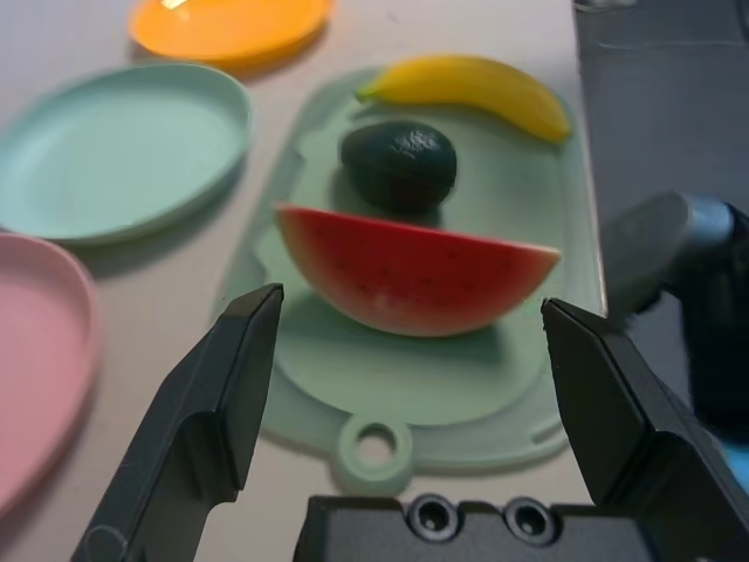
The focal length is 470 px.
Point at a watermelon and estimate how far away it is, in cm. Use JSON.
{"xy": [406, 280], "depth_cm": 21.1}
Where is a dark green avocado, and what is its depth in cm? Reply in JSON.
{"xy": [399, 163], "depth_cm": 26.7}
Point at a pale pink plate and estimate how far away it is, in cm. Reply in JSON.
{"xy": [50, 330], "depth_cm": 26.3}
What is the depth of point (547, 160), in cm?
32.2
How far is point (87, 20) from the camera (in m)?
0.475
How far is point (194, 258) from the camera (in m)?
0.292
